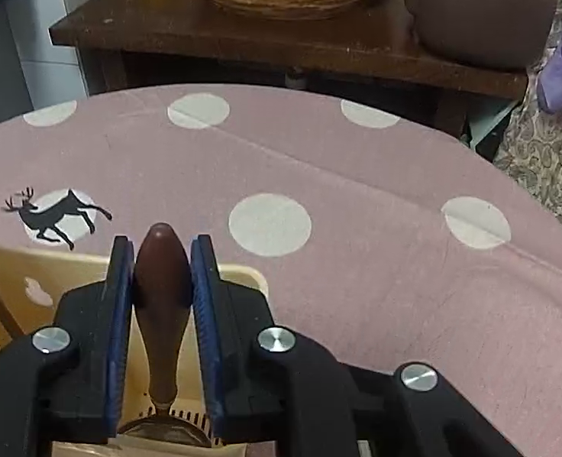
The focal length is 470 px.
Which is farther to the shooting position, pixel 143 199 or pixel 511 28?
pixel 511 28

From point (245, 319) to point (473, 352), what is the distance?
28.5 centimetres

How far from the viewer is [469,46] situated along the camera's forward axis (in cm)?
56.4

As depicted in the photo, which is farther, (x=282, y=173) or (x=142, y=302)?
(x=282, y=173)

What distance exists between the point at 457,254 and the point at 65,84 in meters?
0.847

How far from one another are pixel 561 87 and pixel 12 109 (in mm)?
1050

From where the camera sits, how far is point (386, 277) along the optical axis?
365 mm

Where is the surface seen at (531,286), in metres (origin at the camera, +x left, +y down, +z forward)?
(-0.212, 0.058, 0.352)

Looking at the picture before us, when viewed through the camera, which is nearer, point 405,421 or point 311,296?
point 405,421

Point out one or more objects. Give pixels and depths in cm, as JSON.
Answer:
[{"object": "spoon", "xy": [163, 302], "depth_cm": 10.7}]

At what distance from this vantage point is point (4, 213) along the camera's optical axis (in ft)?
1.283

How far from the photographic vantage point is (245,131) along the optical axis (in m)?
0.487

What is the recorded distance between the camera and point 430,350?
12.65 inches

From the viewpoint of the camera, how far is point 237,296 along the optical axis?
9.6cm

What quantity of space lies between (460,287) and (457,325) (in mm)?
35

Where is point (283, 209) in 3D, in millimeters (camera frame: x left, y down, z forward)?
(-2, -17, 414)

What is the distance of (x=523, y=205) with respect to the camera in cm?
41.5

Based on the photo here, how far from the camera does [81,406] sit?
0.210 feet
